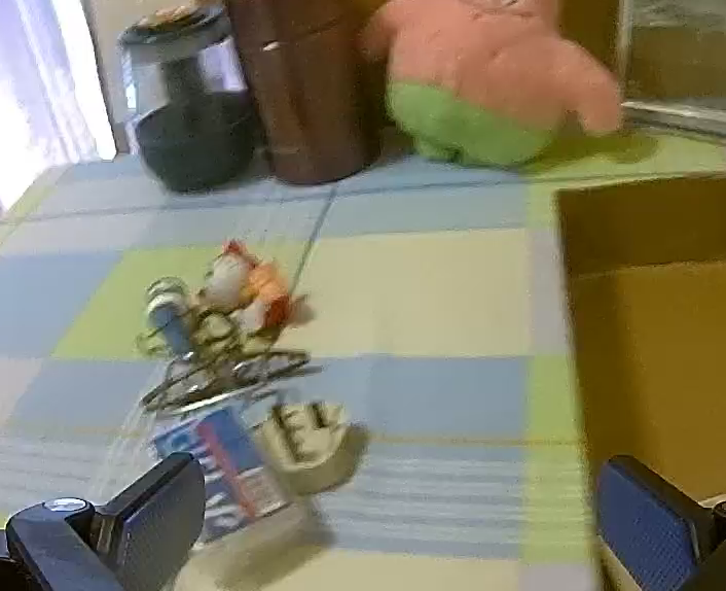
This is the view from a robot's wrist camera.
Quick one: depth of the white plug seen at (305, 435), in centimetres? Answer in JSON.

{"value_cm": 40.8}

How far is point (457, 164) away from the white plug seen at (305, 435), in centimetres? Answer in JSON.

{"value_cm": 34.1}

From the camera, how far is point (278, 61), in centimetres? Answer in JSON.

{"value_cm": 63.9}

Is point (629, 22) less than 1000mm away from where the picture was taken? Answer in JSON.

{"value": true}

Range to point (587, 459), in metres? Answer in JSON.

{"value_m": 0.360}

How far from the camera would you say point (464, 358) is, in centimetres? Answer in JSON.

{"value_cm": 46.3}

